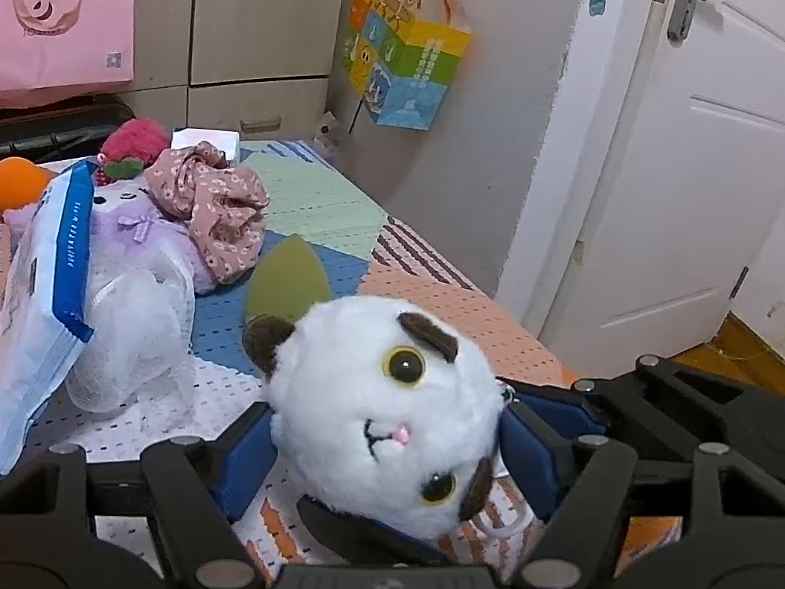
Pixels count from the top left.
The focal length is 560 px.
Using depth, how far is the cat plush @ (379, 413) from the wipes pack @ (44, 301)? A rough figure will do. -> Around 11 centimetres
Please report the distance between the lens and the wipes pack. A rough figure will do. -> Around 15 centimetres
How wide is the cat plush, for grasping purposes? A rough figure will do. -> Around 6 centimetres
